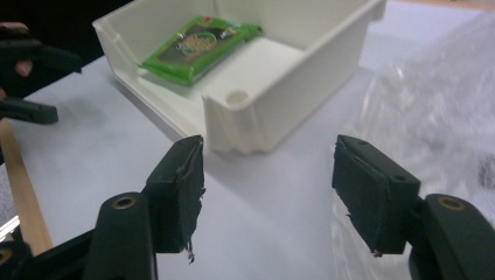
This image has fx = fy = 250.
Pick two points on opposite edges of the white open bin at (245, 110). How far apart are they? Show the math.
Actual span ~ 28.9 cm
Opposite edges: (117, 77), (350, 77)
Span in pixels = 350 - 117 = 233 px
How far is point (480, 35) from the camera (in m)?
0.28
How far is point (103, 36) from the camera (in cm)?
31.7
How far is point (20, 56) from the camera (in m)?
0.28
